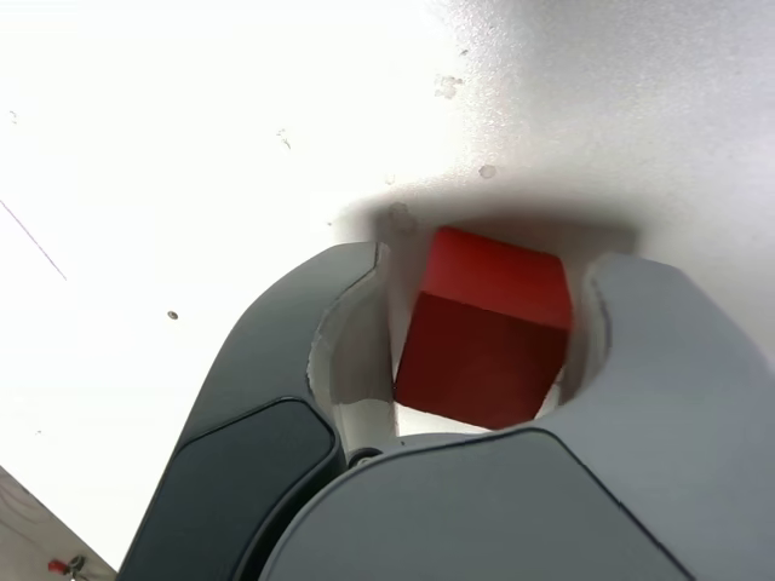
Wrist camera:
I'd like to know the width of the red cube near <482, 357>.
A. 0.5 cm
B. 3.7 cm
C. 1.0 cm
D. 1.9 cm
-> B.
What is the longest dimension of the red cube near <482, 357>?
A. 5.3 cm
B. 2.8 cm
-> A.
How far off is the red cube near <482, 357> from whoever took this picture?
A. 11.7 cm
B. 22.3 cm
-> A.
